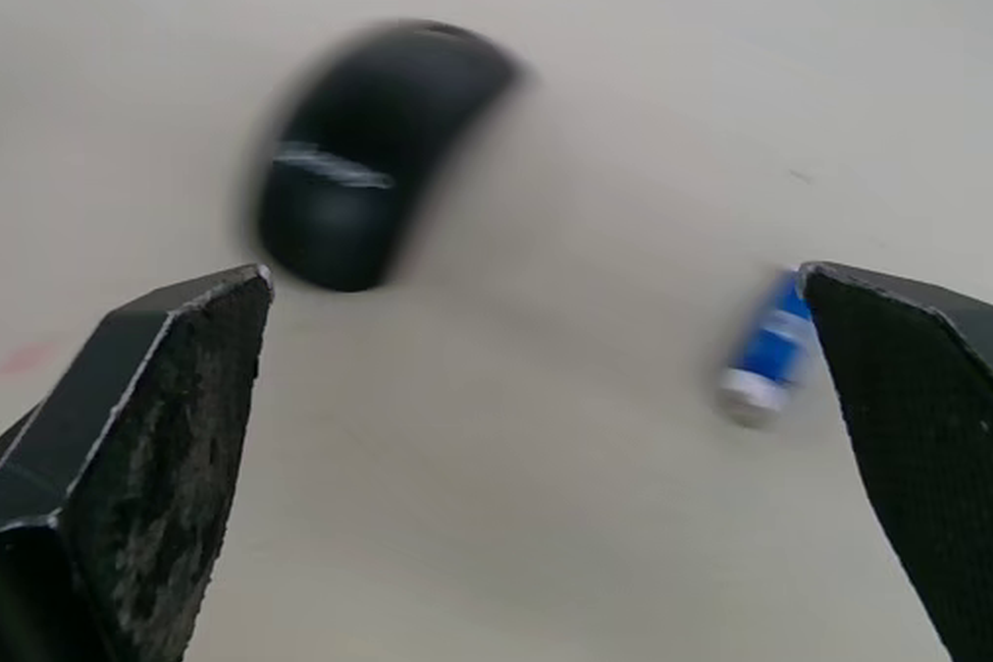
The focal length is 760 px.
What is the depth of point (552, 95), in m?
0.271
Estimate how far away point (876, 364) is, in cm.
8.4
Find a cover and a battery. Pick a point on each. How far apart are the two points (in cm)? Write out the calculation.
Cover: pixel (375, 152), depth ~ 21.9 cm
Battery: pixel (768, 346), depth ~ 20.2 cm
Gap across the image ~ 12.0 cm
Depth gap = 21.9 - 20.2 = 1.7 cm
Distance = sqrt(gap across the image**2 + depth gap**2) = sqrt(12.0**2 + 1.7**2) = 12.1 cm
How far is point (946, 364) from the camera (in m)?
0.071
